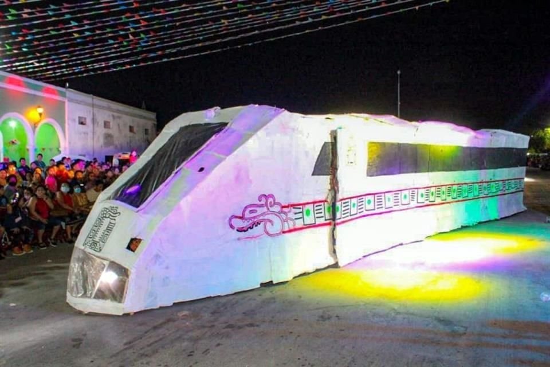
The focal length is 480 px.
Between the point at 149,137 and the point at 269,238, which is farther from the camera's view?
the point at 149,137

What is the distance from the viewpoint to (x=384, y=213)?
8.88 meters

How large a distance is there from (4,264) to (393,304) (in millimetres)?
6383

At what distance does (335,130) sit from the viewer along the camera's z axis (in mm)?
7645

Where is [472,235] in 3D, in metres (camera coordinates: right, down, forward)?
(4.36, 1.16, 10.63)

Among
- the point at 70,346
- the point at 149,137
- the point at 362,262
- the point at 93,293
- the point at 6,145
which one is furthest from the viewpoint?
the point at 149,137

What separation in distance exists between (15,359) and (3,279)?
3261 mm

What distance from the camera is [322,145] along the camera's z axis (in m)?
7.48

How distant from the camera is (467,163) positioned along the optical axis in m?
11.8

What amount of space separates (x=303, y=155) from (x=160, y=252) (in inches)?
106

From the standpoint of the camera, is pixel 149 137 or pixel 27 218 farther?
pixel 149 137

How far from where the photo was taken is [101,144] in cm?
2520

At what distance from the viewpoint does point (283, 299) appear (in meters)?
6.04

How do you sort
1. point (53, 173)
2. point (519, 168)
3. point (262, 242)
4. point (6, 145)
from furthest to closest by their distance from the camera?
point (6, 145), point (519, 168), point (53, 173), point (262, 242)

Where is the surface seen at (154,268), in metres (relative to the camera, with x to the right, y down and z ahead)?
(-1.38, 0.97, 5.50)

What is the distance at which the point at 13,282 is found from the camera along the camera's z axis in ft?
22.7

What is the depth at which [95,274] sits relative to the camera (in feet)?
18.2

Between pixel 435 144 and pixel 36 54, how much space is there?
35.3 feet

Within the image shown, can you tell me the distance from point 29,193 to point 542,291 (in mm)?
9053

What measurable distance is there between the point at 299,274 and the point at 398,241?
9.91 feet

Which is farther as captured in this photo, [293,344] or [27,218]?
[27,218]

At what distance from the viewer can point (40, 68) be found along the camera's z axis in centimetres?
1539

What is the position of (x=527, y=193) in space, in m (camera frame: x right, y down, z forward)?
(11.66, 0.46, 22.23)
